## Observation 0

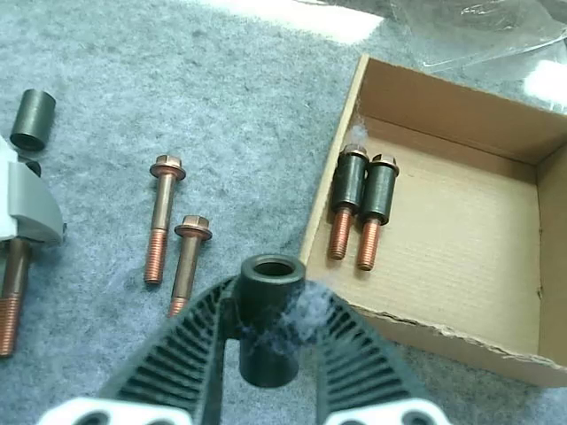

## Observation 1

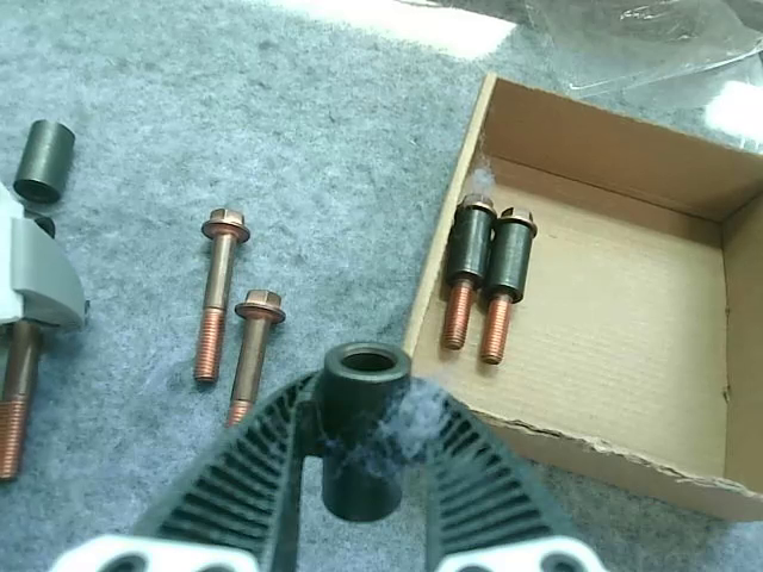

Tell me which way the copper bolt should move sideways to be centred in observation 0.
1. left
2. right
2. right
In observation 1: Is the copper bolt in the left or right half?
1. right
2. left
2. left
